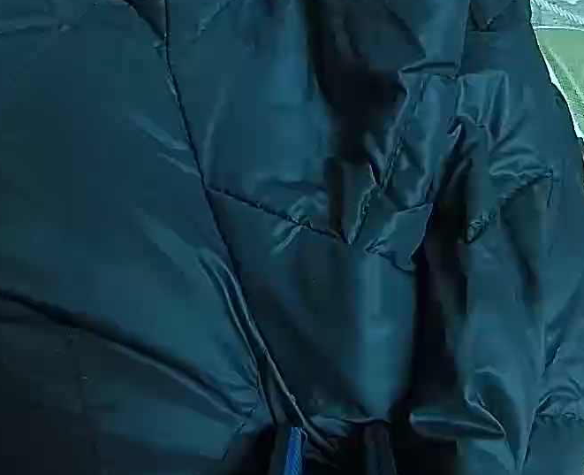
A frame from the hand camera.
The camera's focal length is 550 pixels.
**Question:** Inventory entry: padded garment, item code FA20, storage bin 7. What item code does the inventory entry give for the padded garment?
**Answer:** The item code for the padded garment is FA20.

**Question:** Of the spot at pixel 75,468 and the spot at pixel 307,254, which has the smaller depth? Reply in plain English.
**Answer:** The spot at pixel 75,468.

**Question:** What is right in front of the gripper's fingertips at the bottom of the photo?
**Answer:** A dark, shiny piece of padded fabric is right in front of the fingertips.

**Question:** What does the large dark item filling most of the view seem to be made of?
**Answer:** Shiny synthetic fabric, like nylon

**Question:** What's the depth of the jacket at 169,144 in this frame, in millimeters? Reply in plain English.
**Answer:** About 121 millimetres from the camera.

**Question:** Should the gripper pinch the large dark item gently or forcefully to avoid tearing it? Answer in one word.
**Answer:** Gently

